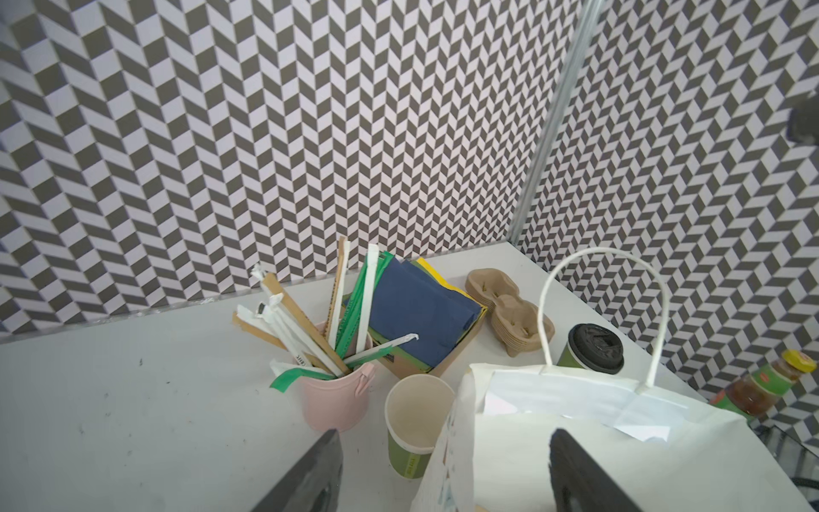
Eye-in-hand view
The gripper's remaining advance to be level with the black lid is 290 mm.
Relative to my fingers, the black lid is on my right.
